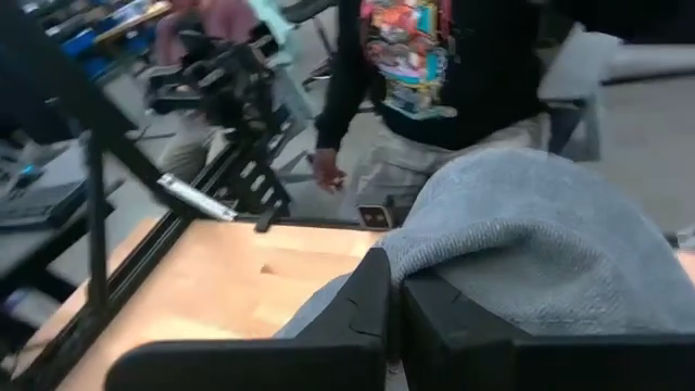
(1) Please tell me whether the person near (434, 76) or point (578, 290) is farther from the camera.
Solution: the person near (434, 76)
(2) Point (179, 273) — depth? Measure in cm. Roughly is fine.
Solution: 61 cm
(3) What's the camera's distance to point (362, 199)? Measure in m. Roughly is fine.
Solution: 0.89 m
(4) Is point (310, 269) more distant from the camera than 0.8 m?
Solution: no
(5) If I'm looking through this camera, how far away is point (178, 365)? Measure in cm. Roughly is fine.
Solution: 4 cm
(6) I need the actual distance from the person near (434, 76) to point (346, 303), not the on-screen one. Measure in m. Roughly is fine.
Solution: 0.76 m
